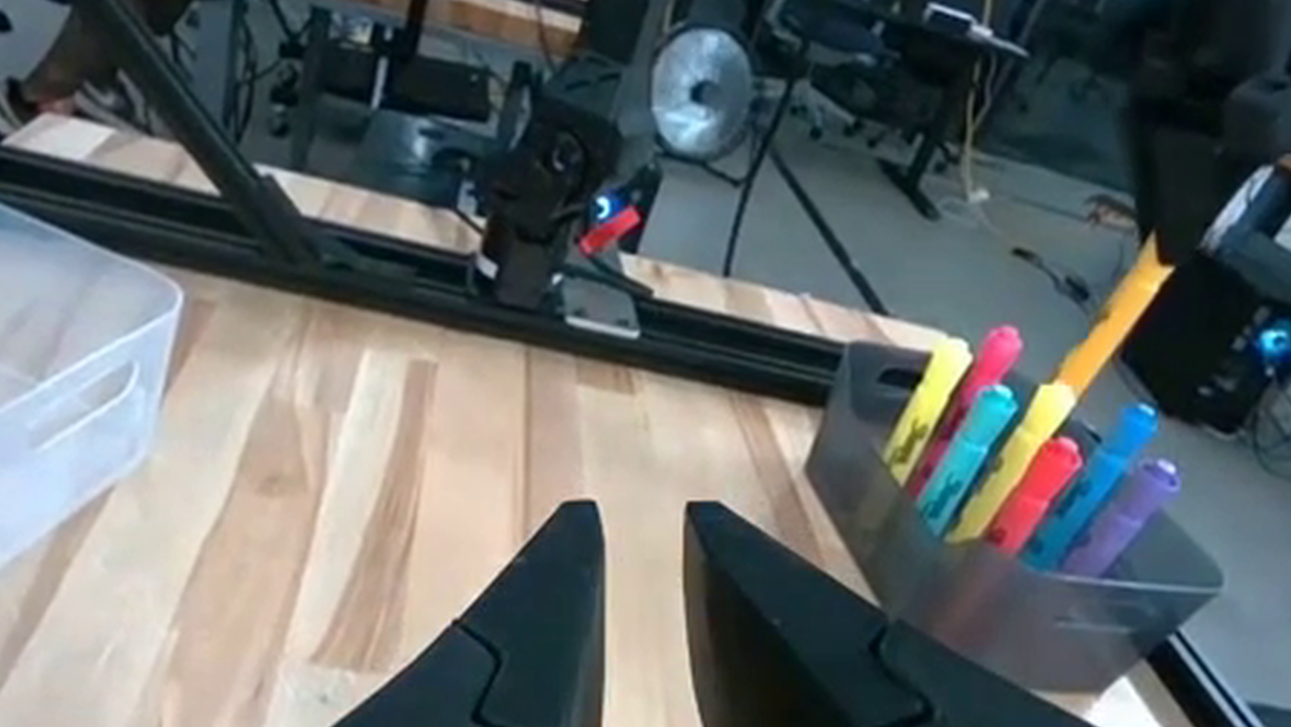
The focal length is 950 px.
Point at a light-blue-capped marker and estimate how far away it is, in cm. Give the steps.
Location: (994, 409)
Edges: (927, 522), (1007, 387)
Apparent size = sqrt((1007 - 927)^2 + (522 - 387)^2) = 157 px
Real size ≈ 7.9 cm
Distance from the camera = focal length * real size / apparent size = 950 * 7.9 / 157 = 47.8 cm
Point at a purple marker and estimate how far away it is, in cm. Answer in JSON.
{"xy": [1147, 488], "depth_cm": 43.2}
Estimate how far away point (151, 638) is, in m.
0.35
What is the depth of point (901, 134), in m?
4.70
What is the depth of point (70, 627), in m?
0.34
